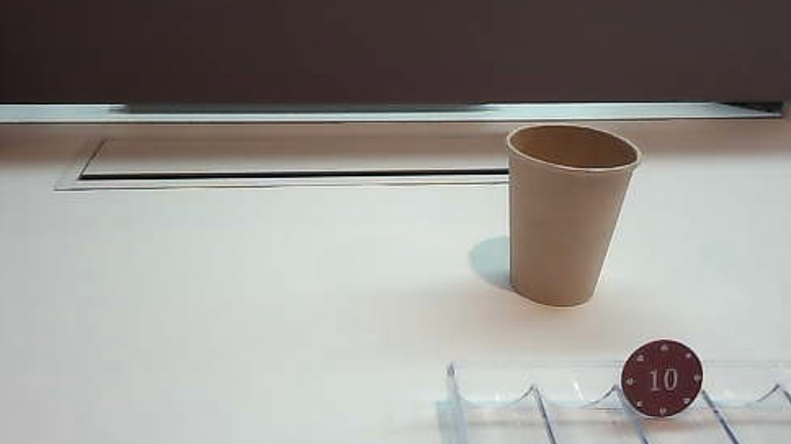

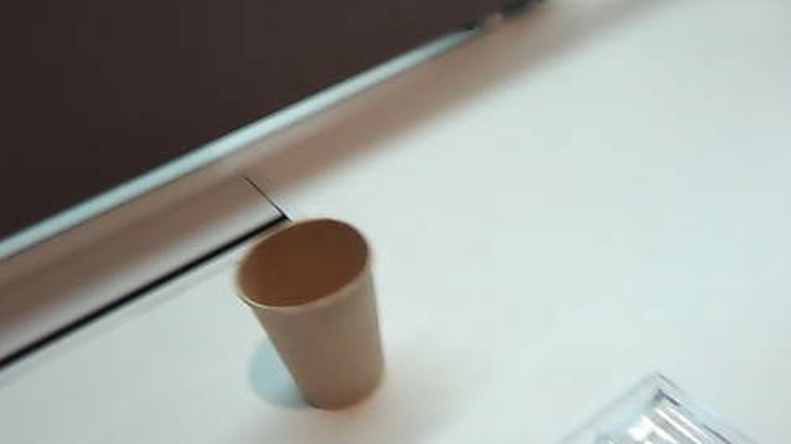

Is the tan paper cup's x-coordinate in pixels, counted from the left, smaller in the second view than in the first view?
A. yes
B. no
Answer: A
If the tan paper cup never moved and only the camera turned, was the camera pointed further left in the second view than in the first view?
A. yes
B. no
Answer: B
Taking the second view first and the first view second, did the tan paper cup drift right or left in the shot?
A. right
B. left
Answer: A
